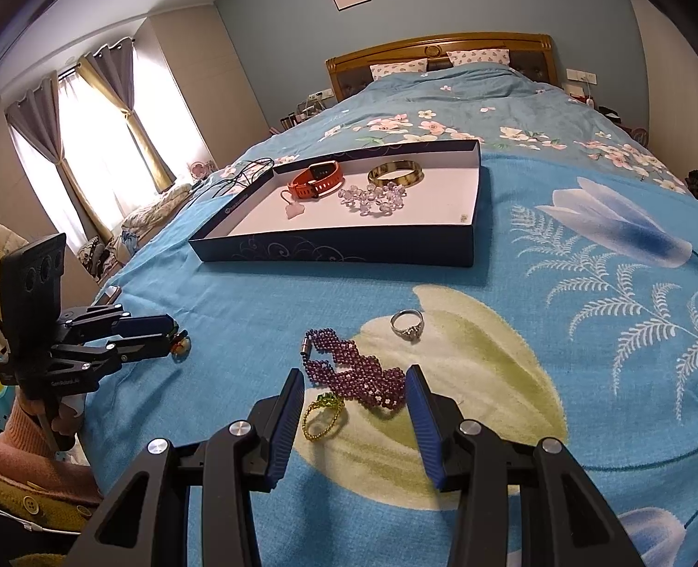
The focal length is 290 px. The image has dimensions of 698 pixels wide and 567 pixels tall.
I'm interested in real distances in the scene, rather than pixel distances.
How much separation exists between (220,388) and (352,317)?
0.10 m

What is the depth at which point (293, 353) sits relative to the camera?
16.5 cm

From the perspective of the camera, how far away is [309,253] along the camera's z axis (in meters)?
0.22

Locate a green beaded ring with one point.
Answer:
(323,412)

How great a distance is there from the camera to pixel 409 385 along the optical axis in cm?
11.1

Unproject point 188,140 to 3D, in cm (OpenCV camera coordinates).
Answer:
(-149.4, -136.8, 210.5)

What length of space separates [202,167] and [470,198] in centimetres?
269.9

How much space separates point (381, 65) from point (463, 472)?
7.743ft

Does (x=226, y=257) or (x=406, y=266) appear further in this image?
(x=226, y=257)

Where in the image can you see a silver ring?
(408,325)

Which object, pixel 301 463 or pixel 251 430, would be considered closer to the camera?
pixel 251 430

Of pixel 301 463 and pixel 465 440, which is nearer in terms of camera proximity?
pixel 465 440

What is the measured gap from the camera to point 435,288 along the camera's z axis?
0.17 meters

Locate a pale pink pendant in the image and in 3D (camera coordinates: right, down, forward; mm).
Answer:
(295,208), at (-59, -84, 306)

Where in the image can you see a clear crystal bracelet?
(374, 198)

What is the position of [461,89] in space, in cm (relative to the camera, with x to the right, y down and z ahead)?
(61.5, -110.3, 122.6)

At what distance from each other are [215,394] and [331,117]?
1.47m

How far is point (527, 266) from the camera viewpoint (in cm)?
15.6

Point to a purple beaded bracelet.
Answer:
(355, 369)

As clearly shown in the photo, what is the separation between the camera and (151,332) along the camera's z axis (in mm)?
200

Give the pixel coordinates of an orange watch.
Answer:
(318,180)

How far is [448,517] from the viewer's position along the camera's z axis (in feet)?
0.25

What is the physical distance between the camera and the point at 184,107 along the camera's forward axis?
1835mm
